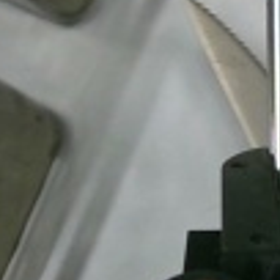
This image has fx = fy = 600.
- Tell me the distance from the viewpoint to point column 176, row 100. Answer in millimeters. No need to be exact. Format: JSON
- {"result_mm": 201}
- Could you tell me how far apart point column 171, row 265 and point column 1, row 223 really are? Answer in millimeters. No need to be exact. Format: JSON
- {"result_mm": 54}
- So is point column 171, row 265 further from the camera than 100 mm, would you say? Format: JSON
- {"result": true}
- Give the depth of point column 1, row 223 relative to the camera. Answer in millimeters. No need to be exact. Format: JSON
- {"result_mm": 193}
- How far is point column 67, row 141 from me, looking through this camera? Answer in millimeters. No need to be exact. Format: JSON
- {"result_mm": 211}
